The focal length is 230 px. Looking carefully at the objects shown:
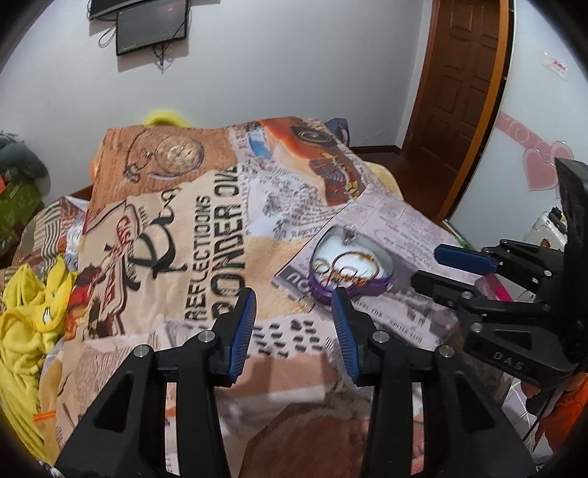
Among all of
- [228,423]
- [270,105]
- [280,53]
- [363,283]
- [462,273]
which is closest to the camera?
[228,423]

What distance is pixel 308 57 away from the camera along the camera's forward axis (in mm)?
1114

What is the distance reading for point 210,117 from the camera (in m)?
1.162

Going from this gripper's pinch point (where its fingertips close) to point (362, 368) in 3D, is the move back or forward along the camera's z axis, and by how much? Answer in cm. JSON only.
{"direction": "back", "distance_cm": 6.8}

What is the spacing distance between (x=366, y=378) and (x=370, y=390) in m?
0.149

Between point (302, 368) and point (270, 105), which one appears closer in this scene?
point (302, 368)

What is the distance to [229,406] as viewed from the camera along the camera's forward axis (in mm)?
128

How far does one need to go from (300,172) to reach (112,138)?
1.727 feet

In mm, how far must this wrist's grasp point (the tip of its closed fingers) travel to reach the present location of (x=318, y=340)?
106

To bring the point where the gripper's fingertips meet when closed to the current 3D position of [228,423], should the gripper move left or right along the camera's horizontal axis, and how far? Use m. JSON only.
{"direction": "left", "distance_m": 0.047}

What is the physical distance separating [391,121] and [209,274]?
2.181 m

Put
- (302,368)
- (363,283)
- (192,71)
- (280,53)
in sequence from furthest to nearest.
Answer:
1. (280,53)
2. (192,71)
3. (363,283)
4. (302,368)

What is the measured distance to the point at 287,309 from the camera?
0.769 feet

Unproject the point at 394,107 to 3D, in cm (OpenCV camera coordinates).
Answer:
(92.3, -119.2, 168.7)

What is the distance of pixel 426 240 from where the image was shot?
1.054 feet

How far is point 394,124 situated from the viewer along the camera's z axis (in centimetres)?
184.0

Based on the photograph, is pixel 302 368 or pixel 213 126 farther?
pixel 213 126

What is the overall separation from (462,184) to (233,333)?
4.333 ft

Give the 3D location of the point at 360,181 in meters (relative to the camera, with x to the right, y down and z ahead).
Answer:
(0.143, -0.120, 0.462)

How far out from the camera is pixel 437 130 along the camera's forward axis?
59.30 inches

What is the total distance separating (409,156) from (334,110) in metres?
0.933

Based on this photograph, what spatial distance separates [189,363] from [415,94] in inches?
90.96

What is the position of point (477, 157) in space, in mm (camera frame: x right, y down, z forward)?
(945, -412, 826)

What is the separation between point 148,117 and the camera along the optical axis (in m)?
0.963

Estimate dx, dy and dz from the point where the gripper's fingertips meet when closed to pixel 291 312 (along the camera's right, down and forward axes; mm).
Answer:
(-3, 46, 101)

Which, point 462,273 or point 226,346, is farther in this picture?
point 462,273

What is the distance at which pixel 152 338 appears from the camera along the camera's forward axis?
158 mm
